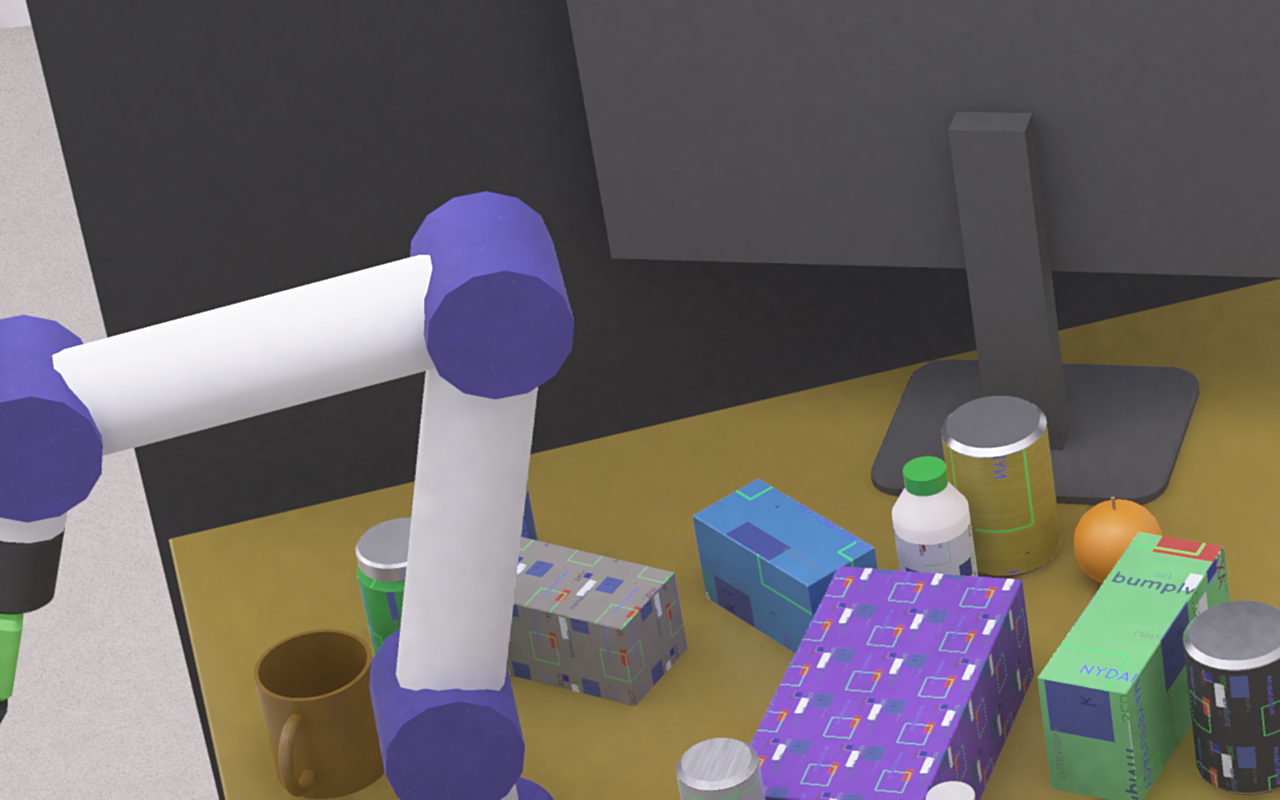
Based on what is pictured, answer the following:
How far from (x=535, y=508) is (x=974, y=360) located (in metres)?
0.352

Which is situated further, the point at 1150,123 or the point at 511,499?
the point at 1150,123

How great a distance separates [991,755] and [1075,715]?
0.089m

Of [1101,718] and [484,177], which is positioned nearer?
[1101,718]

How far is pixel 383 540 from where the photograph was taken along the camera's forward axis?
11.330 ft

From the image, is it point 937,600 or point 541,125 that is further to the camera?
point 541,125

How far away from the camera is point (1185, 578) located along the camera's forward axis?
10.946 ft

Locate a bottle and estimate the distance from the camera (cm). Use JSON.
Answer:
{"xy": [932, 522], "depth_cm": 345.3}

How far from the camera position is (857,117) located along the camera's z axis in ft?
11.656

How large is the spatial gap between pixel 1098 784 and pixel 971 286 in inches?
17.33

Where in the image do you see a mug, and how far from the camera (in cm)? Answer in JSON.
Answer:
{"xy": [320, 713], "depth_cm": 338.9}

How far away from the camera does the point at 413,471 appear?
12.444 ft

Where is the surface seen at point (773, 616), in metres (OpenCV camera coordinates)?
(0.093, 0.151, 3.490)

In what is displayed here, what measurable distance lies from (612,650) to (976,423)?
303 millimetres

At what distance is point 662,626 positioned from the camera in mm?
3476

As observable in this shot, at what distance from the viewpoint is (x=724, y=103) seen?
357.8 centimetres

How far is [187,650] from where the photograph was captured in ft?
12.585

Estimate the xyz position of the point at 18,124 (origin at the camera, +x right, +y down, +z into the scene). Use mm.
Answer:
(-773, -343, 6216)

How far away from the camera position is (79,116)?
3.583 meters
